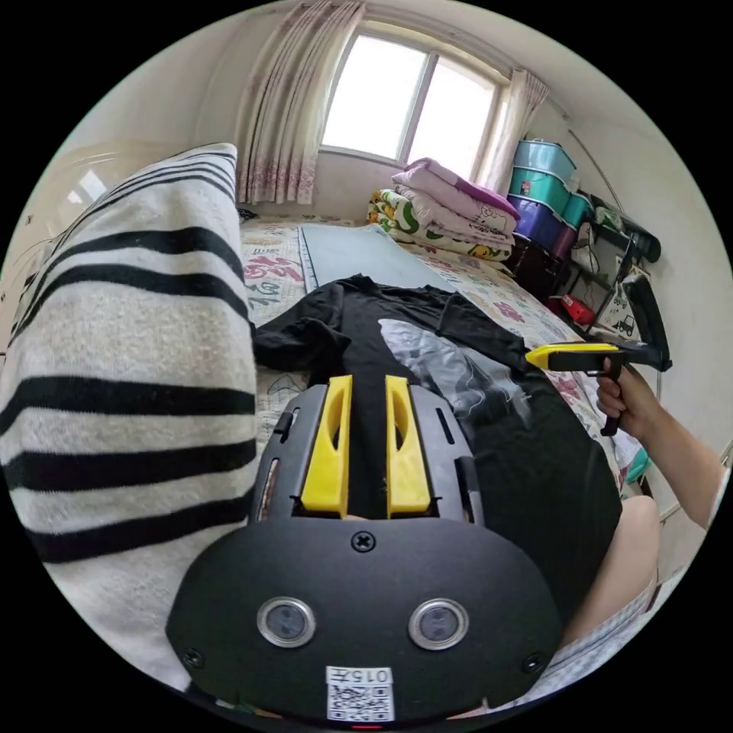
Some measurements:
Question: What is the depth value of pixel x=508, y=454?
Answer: 28.5 cm.

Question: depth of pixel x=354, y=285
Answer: 54.5 cm.

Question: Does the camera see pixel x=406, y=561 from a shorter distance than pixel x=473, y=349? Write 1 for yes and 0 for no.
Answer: 1

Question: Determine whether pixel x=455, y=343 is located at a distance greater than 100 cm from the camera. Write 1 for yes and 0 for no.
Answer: 0

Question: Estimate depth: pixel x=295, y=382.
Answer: 33.5 cm.

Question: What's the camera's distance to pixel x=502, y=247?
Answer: 134.4 cm.

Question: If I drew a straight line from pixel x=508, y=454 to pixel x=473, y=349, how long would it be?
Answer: 26.6 cm.

